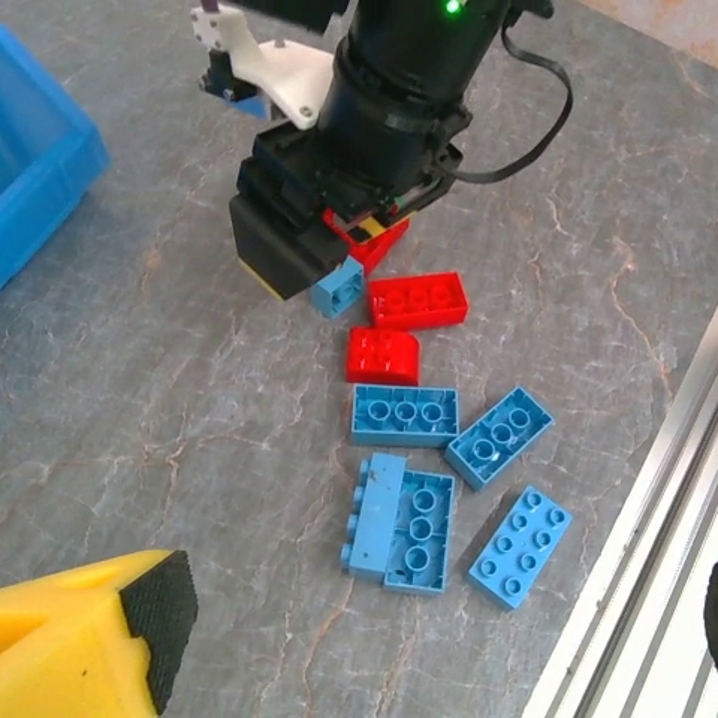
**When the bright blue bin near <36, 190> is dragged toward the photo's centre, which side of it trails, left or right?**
left

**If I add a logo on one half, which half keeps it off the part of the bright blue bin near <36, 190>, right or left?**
right

